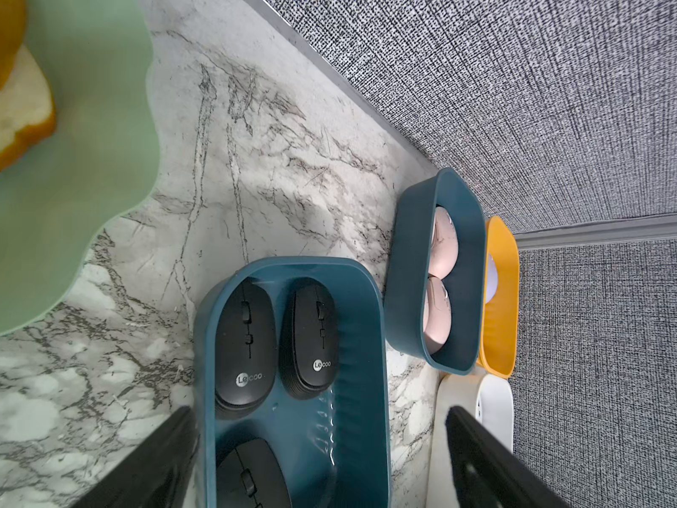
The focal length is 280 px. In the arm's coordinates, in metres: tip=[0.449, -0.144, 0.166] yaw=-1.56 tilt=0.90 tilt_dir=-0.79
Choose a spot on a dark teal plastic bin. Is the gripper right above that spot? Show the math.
Dark teal plastic bin: at (325, 434)
Going straight down, the gripper lands at: (213, 369)
Offset right in the image: about 0.139 m
Offset up in the image: about -0.092 m
Image right, in the arm's axes = (cos(yaw), sin(yaw)) = (cos(-1.56), sin(-1.56)) = (0.011, -1.000)
Image up, in the arm's axes = (-sin(yaw), cos(yaw)) = (1.000, 0.011)
Move = offset right * image right + offset up * image up = 0.139 * (0.011, -1.000) + (-0.092) * (1.000, 0.011) = (-0.090, -0.140) m
New position = tip + move = (0.449, -0.144) + (-0.090, -0.140) = (0.359, -0.284) m
Distance to move = sqrt((-0.090)^2 + (-0.140)^2) = 0.166 m
Lined up (within 0.02 m)? 0.166 >= 0.02, so no
